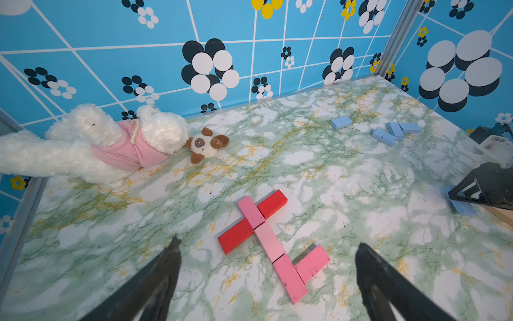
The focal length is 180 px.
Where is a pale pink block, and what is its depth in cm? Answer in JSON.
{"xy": [248, 207], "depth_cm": 37.1}
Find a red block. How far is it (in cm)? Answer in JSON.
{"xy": [273, 203], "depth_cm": 37.9}
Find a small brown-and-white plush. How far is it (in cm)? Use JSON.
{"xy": [203, 144], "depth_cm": 44.2}
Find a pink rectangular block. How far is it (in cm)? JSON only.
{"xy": [294, 286], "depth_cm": 29.1}
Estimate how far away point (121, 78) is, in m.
0.44
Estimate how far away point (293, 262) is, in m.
0.33
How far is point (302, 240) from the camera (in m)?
0.35
